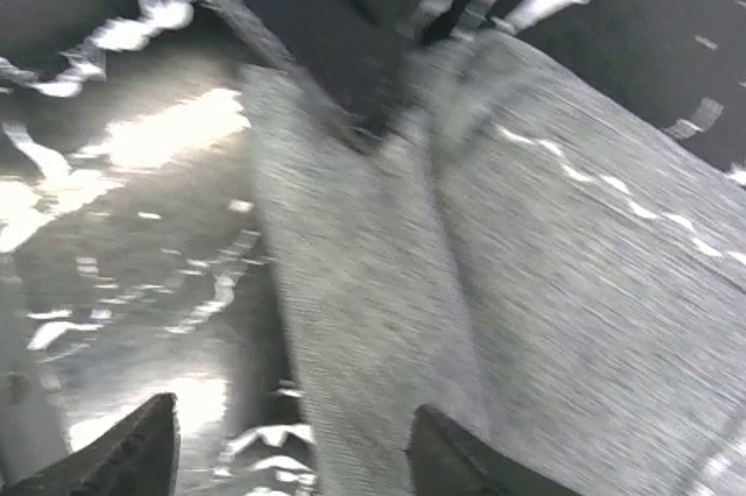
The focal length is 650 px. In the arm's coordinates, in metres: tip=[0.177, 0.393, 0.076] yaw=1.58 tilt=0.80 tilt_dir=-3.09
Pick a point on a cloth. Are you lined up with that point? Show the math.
Cloth: at (538, 270)
Where the gripper would land if it went straight down: (297, 380)
Offset right in the image ≈ 0.077 m
Offset up in the image ≈ 0.035 m
Image right, in the arm's axes = (cos(yaw), sin(yaw)) = (cos(1.58), sin(1.58)) = (-0.009, 1.000)
Image up, in the arm's axes = (-sin(yaw), cos(yaw)) = (-1.000, -0.009)
Move = offset right * image right + offset up * image up = 0.077 * (-0.009, 1.000) + 0.035 * (-1.000, -0.009) = (-0.036, 0.077) m
Goal = tip + move = (0.177, 0.393) + (-0.036, 0.077) = (0.141, 0.470) m
Distance to move = sqrt((-0.036)^2 + 0.077^2) = 0.085 m
Lined up (within 0.02 m)? 0.085 >= 0.02, so no
